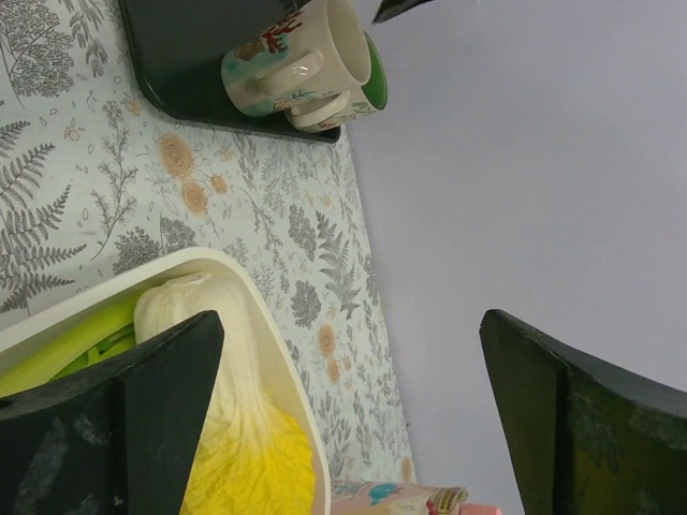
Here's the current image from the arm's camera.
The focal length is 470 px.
<question>Spatially speaking, is the gripper on the right-hand side of the black tray seen at (183, 31)? Yes or no?</question>
<answer>Yes.</answer>
<question>Where the mug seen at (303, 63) is the reference, is the black tray seen at (183, 31) right or left of it in the photo?</question>
<answer>Left.</answer>
